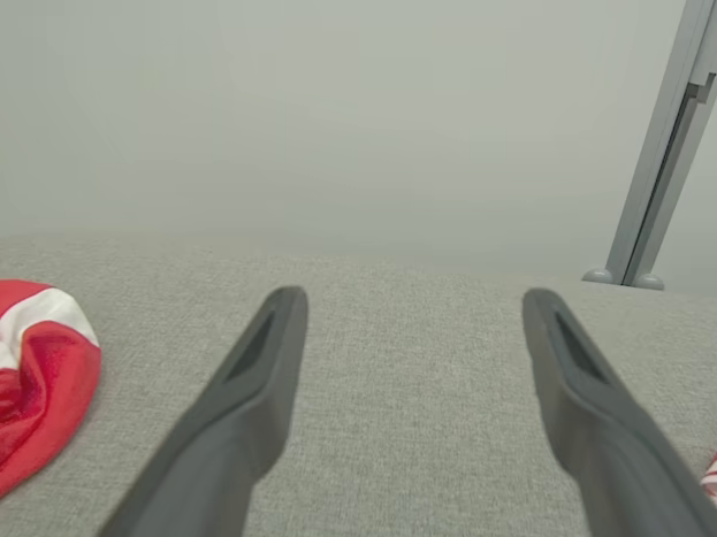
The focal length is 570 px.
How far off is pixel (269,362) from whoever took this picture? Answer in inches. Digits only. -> 3.4
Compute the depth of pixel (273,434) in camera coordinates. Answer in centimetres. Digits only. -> 8.4
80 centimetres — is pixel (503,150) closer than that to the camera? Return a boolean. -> True
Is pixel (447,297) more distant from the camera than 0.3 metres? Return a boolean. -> True
